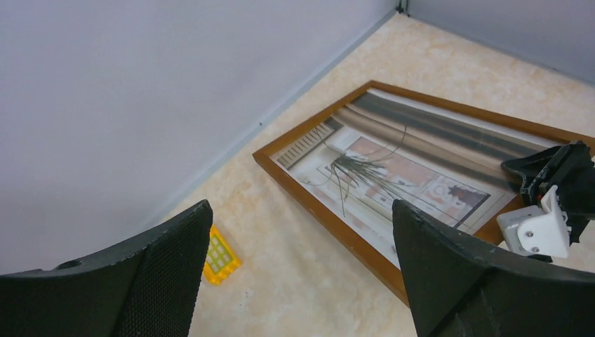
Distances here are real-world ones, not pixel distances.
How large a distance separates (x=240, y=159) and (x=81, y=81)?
336 mm

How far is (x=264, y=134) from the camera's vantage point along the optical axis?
2.354 feet

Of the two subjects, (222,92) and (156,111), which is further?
(222,92)

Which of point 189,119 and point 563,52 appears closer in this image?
point 189,119

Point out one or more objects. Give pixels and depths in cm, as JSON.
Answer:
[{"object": "small yellow plastic block", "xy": [220, 259], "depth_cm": 57.9}]

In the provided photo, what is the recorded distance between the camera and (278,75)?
68.6 cm

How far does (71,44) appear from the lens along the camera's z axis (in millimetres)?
385

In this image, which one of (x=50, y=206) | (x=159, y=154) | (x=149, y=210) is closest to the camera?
(x=50, y=206)

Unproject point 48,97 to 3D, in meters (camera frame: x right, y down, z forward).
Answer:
(-0.338, -0.095, 0.399)

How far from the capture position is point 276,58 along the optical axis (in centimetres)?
65.0

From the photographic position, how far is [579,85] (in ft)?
2.07

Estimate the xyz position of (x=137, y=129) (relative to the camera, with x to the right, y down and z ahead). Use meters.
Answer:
(-0.284, -0.067, 0.517)

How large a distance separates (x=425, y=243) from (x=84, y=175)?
22.11 inches

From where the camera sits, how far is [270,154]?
658 millimetres

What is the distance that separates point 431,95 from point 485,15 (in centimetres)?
25.6

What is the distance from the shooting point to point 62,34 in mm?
372

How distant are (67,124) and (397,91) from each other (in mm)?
617

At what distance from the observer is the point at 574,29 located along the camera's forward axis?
622 millimetres
